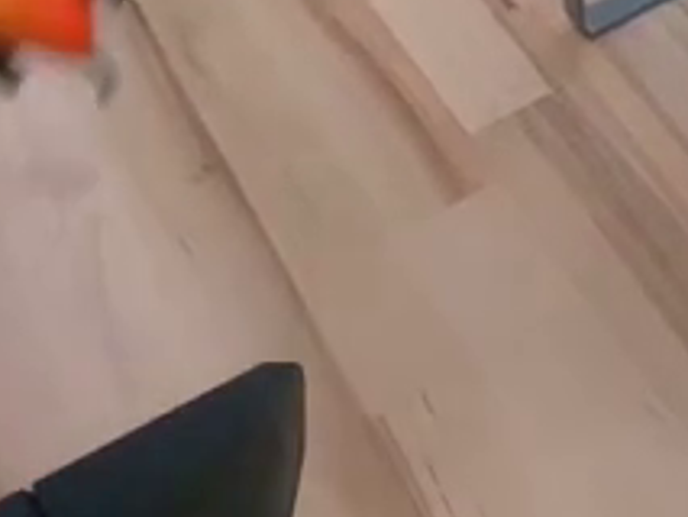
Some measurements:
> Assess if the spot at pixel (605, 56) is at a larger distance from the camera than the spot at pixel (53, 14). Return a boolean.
true
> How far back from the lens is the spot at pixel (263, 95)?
47.8 centimetres
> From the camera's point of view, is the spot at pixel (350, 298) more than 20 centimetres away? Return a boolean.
true
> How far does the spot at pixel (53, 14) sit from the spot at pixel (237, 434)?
17.9 centimetres
